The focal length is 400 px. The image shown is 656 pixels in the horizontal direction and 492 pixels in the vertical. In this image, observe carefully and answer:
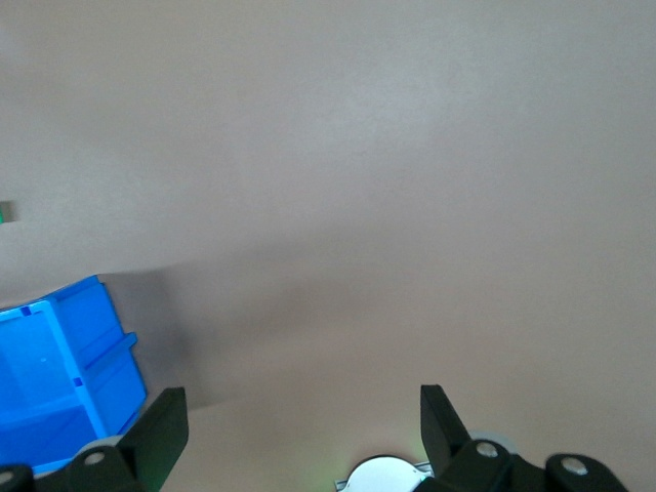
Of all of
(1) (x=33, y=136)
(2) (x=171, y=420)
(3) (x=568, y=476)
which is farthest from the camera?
(1) (x=33, y=136)

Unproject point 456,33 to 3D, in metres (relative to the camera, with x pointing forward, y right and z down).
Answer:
(0.580, 0.186, -0.316)

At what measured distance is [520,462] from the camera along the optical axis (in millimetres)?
104

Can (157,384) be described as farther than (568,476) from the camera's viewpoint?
Yes

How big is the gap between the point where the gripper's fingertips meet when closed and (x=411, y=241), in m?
0.510

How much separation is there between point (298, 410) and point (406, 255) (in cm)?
34.4

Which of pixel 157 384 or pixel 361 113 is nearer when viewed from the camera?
pixel 361 113

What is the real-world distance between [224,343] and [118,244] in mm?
247

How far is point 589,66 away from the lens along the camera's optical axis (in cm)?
58.4

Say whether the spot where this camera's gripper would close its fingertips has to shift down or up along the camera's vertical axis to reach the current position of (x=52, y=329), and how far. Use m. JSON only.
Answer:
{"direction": "down", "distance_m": 0.051}

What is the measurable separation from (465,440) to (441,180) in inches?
21.88

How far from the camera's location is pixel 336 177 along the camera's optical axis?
0.631 meters

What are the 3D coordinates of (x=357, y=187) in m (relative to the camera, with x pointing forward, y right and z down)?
(0.633, 0.042, -0.097)

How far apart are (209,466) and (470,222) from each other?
0.657m

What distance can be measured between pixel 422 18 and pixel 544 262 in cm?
42.7

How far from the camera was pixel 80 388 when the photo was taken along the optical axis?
1.813 feet

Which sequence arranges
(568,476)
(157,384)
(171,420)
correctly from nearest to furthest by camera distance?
(568,476)
(171,420)
(157,384)

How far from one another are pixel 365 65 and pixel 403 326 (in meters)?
0.425

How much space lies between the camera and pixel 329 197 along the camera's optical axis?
638 mm

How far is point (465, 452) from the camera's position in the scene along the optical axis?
0.104m

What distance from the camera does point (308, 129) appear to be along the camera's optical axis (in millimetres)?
616

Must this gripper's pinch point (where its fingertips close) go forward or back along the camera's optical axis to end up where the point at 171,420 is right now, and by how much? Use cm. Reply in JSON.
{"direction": "back", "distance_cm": 2.9}

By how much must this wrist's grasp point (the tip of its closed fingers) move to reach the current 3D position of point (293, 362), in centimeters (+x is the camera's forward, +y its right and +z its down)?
(53.6, -5.4, 14.3)

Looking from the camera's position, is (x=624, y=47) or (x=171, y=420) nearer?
(x=171, y=420)

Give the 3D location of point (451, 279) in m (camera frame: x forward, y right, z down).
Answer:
(0.660, 0.201, 0.053)

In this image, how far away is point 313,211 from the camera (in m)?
0.643

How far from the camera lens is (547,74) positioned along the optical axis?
0.588 metres
